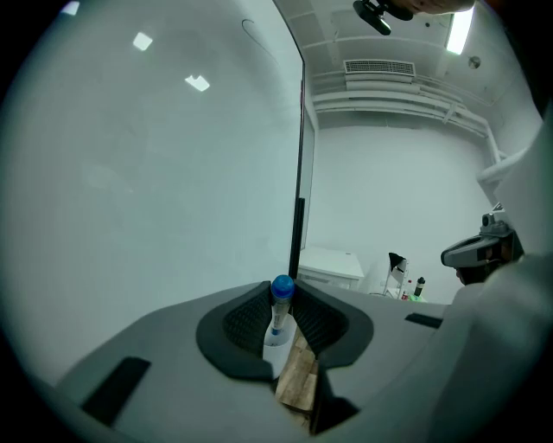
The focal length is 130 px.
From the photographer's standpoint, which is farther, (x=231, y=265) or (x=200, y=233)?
(x=231, y=265)

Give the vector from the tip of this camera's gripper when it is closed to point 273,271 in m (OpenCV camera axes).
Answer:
(-0.017, 0.047, 0.135)

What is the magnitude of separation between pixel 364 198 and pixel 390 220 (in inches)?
17.96

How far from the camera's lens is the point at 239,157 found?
0.134 m

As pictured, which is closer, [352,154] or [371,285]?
[371,285]

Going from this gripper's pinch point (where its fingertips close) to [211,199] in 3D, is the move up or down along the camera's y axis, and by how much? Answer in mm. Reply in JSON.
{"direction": "up", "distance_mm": 72}

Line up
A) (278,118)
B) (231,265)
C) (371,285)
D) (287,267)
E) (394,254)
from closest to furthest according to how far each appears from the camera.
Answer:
1. (231,265)
2. (278,118)
3. (287,267)
4. (394,254)
5. (371,285)

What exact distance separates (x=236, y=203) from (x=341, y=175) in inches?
72.15

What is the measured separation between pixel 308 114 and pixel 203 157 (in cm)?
177.7

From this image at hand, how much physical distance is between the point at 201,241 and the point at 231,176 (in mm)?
71

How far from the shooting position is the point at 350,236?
154.5 cm

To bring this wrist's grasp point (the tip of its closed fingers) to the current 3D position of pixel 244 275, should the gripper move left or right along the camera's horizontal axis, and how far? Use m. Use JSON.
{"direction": "left", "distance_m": 0.052}

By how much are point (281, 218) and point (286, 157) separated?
124mm

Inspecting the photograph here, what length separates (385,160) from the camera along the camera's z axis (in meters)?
1.409

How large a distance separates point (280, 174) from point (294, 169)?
0.271 ft

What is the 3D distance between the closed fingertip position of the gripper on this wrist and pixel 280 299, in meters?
0.024

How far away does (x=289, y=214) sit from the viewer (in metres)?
0.297

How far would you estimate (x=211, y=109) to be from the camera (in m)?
0.089

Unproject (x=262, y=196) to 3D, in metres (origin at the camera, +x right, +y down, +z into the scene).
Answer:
(-0.022, -0.033, 0.185)

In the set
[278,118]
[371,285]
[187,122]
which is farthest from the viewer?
[371,285]

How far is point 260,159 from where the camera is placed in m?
0.170

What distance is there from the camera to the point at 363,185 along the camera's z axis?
1.515 metres

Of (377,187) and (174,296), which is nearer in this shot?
(174,296)

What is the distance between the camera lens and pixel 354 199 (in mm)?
1547

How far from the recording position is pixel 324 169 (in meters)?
1.696

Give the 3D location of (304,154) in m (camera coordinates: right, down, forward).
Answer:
(0.289, -0.708, 1.313)

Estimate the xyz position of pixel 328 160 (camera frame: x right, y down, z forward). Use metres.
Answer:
(0.719, -0.838, 1.684)
